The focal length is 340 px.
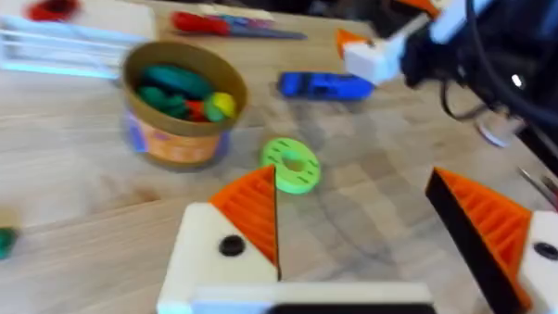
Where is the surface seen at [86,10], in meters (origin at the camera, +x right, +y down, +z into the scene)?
(-0.257, -0.196, 0.452)

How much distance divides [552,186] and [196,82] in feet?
2.69

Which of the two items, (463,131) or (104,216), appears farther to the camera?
(463,131)

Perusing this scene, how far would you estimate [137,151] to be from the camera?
41.0 cm

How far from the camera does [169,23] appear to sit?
1.956ft

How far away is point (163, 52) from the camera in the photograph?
1.343 ft

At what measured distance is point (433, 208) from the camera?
56.5 centimetres

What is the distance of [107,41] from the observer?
44.9cm

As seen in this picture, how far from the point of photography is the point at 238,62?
1.988 feet

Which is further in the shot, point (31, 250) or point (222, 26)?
point (222, 26)

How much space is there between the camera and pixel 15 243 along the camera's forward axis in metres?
0.30

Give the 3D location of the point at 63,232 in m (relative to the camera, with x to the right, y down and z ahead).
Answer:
(-0.209, 0.074, 0.325)

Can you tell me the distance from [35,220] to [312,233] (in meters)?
0.30

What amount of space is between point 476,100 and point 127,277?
946 mm

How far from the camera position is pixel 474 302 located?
0.48 m

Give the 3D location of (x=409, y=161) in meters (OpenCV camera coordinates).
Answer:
(0.240, 0.009, 0.624)

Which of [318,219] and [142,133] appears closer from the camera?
[142,133]

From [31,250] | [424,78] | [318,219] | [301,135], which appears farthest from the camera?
[301,135]

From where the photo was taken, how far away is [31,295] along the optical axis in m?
0.29

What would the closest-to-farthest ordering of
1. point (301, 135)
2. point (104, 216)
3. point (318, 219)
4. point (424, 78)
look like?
point (104, 216) < point (424, 78) < point (318, 219) < point (301, 135)

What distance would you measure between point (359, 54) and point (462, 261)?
0.36m

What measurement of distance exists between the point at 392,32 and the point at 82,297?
0.88 metres

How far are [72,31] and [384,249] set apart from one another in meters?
0.50
